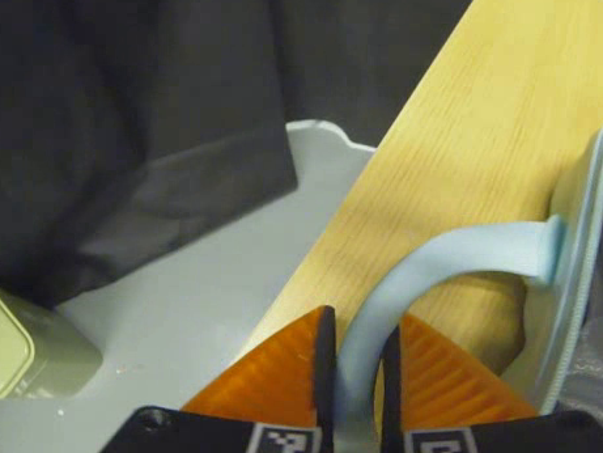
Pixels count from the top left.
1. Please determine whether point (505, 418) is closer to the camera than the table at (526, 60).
yes
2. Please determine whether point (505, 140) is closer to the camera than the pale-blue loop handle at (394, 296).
no
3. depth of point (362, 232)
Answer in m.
roughly 0.211 m
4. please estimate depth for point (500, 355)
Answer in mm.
roughly 171 mm
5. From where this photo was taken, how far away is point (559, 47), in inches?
roughly 10.4 in
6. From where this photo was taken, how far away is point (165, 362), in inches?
roughly 33.7 in
